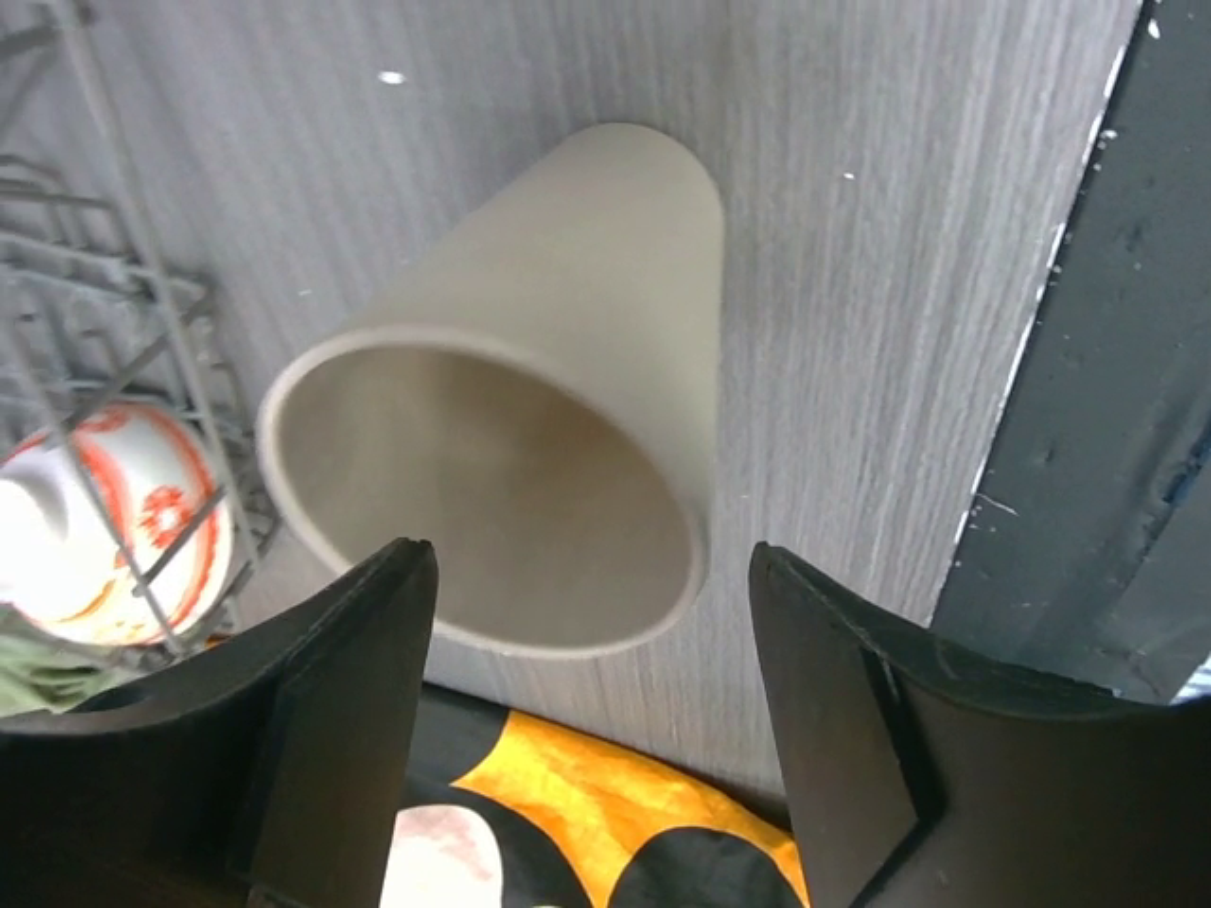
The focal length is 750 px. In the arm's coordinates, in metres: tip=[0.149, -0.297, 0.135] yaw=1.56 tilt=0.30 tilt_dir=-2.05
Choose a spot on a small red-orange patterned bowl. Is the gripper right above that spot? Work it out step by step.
Small red-orange patterned bowl: pixel (65, 576)
Spot straight below the gripper: (695, 269)
Offset right in the picture ~ -0.228 m
Offset up in the picture ~ -0.121 m
Picture right, in the arm's axes = (cos(yaw), sin(yaw)) = (cos(1.56), sin(1.56)) = (0.011, 1.000)
Picture up, in the arm's axes = (-sin(yaw), cos(yaw)) = (-1.000, 0.011)
Move = offset right * picture right + offset up * picture up = -0.228 * (0.011, 1.000) + (-0.121) * (-1.000, 0.011) = (0.118, -0.229) m
Goal = tip + move = (0.149, -0.297) + (0.118, -0.229) = (0.267, -0.526) m
Length of the move = sqrt(0.118**2 + (-0.229)**2) = 0.258 m
Lined up (within 0.02 m)? 0.258 >= 0.02, so no
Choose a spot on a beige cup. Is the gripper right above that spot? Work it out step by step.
Beige cup: pixel (511, 411)
Spot straight below the gripper: (695, 269)
Offset right in the picture ~ -0.036 m
Offset up in the picture ~ -0.010 m
Picture right, in the arm's axes = (cos(yaw), sin(yaw)) = (cos(1.56), sin(1.56)) = (0.011, 1.000)
Picture up, in the arm's axes = (-sin(yaw), cos(yaw)) = (-1.000, 0.011)
Move = offset right * picture right + offset up * picture up = -0.036 * (0.011, 1.000) + (-0.010) * (-1.000, 0.011) = (0.010, -0.036) m
Goal = tip + move = (0.149, -0.297) + (0.010, -0.036) = (0.159, -0.333) m
Length of the move = sqrt(0.010**2 + (-0.036)**2) = 0.037 m
Lined up (within 0.02 m)? 0.037 >= 0.02, so no
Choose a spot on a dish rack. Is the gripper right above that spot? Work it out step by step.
Dish rack: pixel (103, 326)
Spot straight below the gripper: (695, 269)
Offset right in the picture ~ -0.257 m
Offset up in the picture ~ -0.064 m
Picture right, in the arm's axes = (cos(yaw), sin(yaw)) = (cos(1.56), sin(1.56)) = (0.011, 1.000)
Picture up, in the arm's axes = (-sin(yaw), cos(yaw)) = (-1.000, 0.011)
Move = offset right * picture right + offset up * picture up = -0.257 * (0.011, 1.000) + (-0.064) * (-1.000, 0.011) = (0.061, -0.258) m
Goal = tip + move = (0.149, -0.297) + (0.061, -0.258) = (0.210, -0.555) m
Length of the move = sqrt(0.061**2 + (-0.258)**2) = 0.265 m
Lined up (within 0.02 m)? 0.265 >= 0.02, so no
